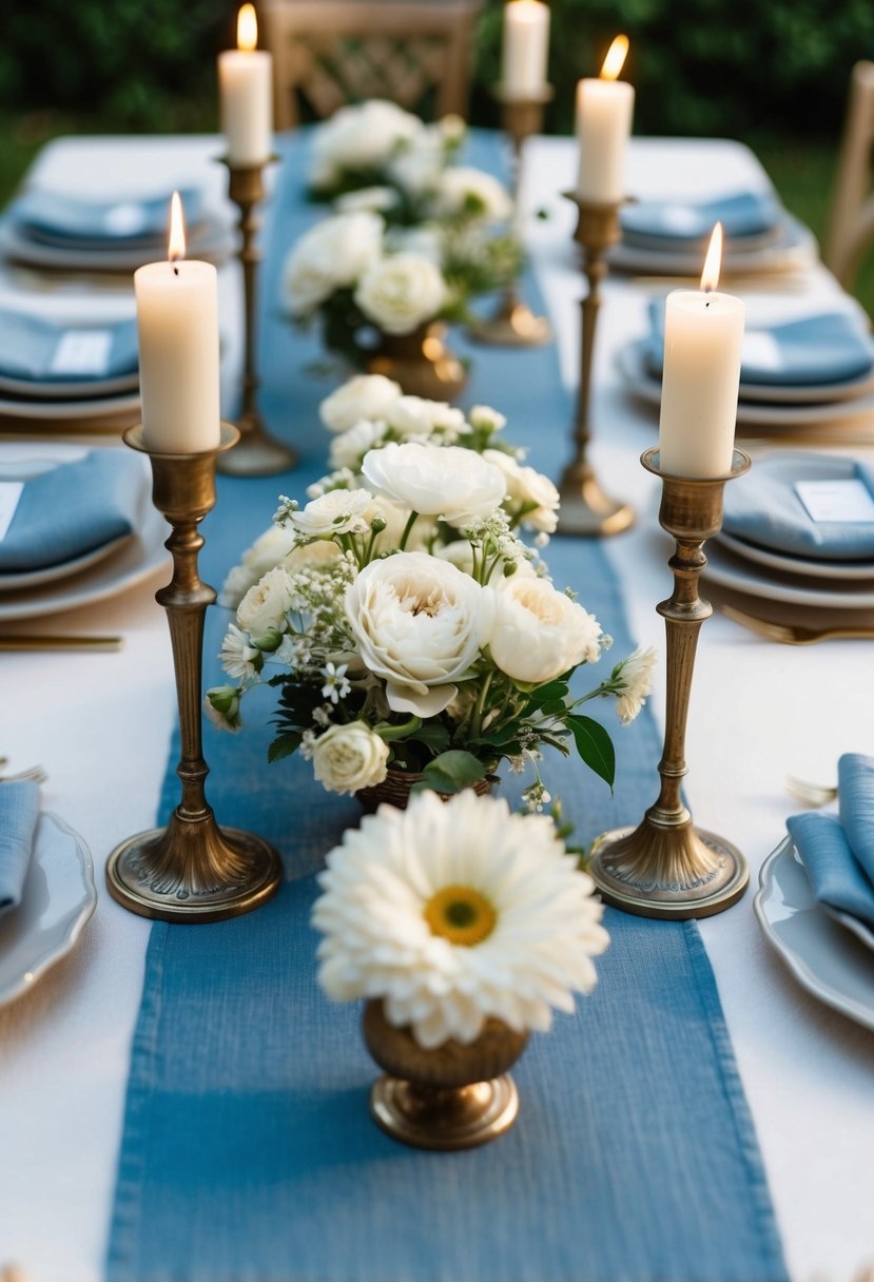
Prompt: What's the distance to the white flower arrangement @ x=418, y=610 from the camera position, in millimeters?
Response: ~1332 mm.

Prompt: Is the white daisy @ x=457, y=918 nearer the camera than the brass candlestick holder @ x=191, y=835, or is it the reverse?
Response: The white daisy.

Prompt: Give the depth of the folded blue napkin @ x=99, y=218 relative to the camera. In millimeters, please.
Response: ~2405 mm.

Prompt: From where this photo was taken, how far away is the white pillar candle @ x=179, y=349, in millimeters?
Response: ~1282 mm.

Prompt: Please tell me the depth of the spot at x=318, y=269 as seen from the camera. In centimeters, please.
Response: ~200 cm.

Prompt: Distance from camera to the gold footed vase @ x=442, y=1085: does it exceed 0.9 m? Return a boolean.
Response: True

